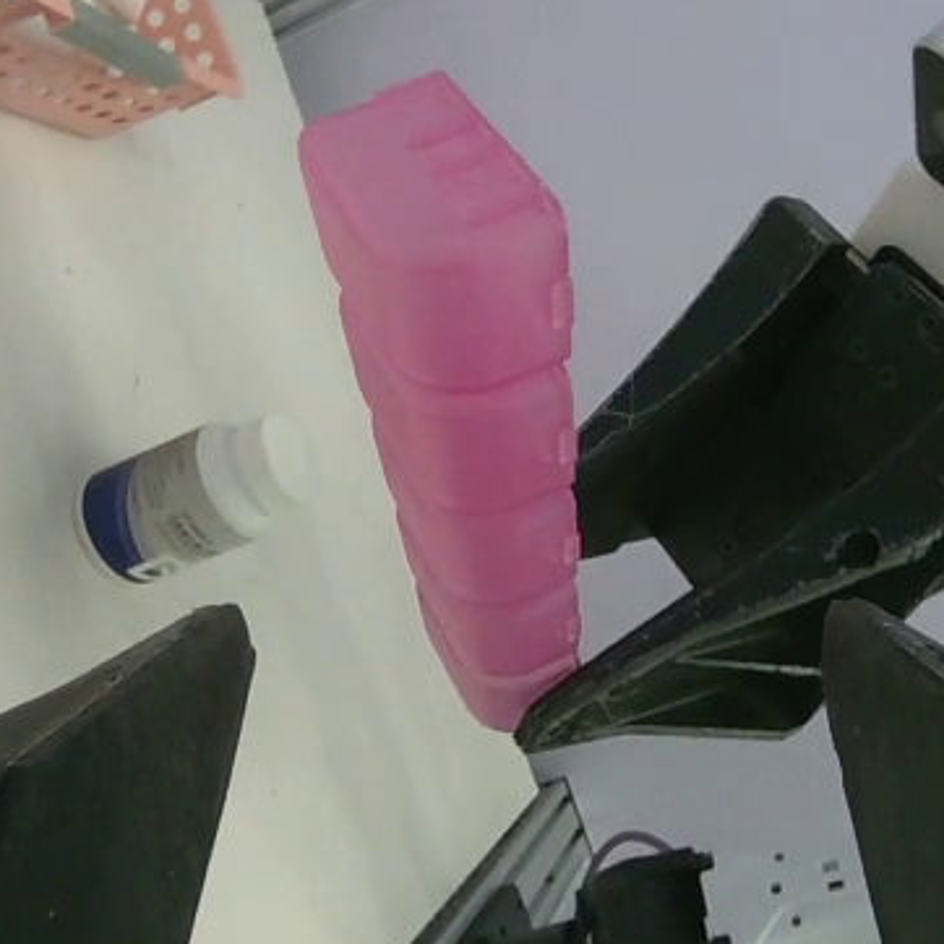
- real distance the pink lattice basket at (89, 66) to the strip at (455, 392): 390 millimeters
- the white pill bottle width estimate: 48 millimeters
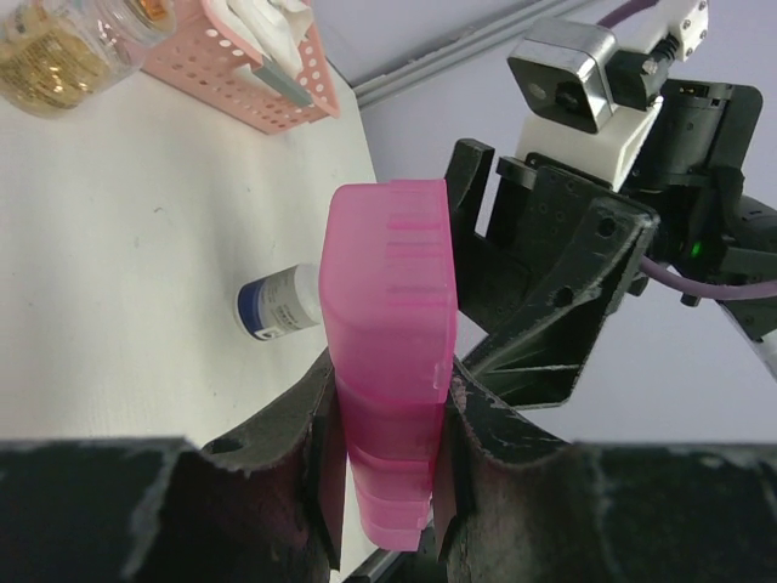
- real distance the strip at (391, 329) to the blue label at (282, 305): 292 millimeters
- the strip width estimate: 22 millimeters
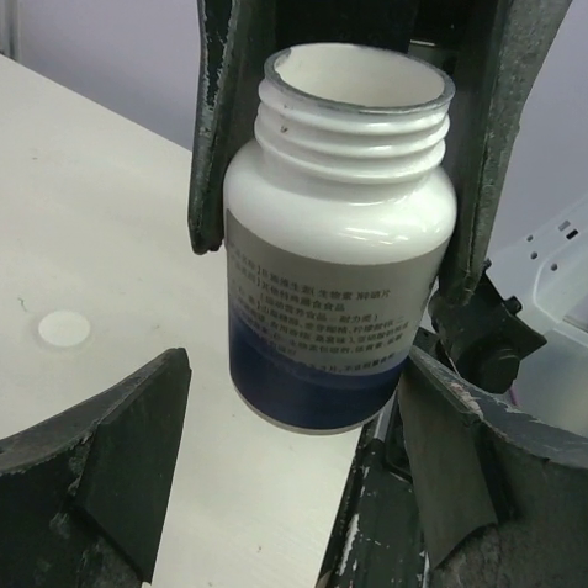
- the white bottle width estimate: 45 millimeters
